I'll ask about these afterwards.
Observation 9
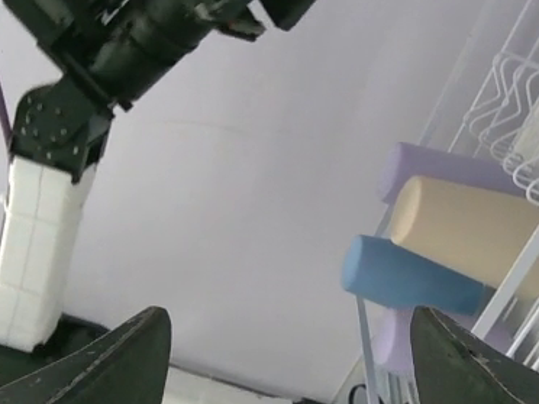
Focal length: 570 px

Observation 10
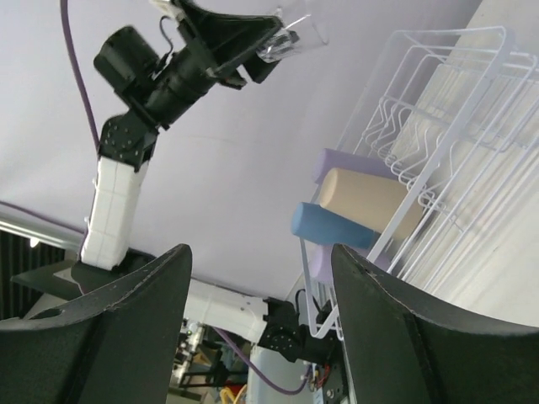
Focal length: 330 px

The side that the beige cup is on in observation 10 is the right.
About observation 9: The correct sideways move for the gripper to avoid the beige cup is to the left.
